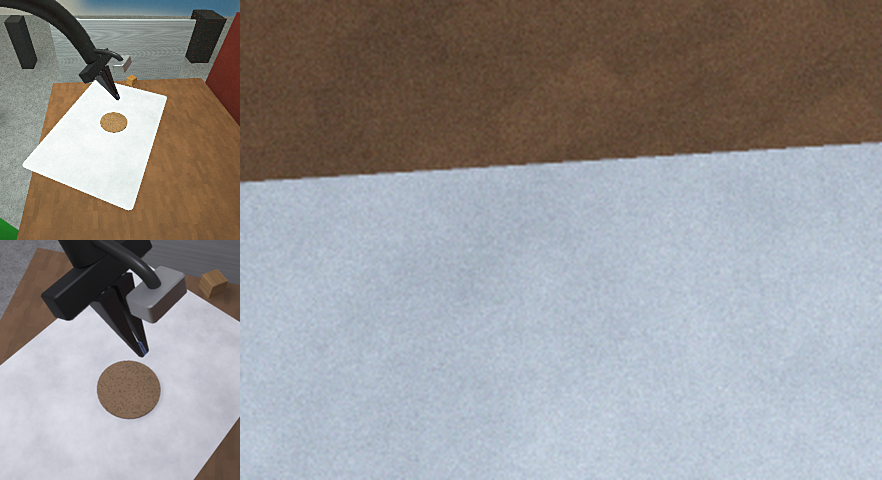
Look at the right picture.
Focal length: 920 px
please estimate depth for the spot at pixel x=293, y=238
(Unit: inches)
10.7 in

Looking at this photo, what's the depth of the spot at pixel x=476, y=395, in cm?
23.9 cm

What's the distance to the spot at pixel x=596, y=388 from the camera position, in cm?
23.2 cm

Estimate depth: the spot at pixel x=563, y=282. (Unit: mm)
247 mm

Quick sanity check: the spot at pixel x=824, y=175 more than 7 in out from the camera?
yes

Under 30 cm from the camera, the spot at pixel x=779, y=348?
yes

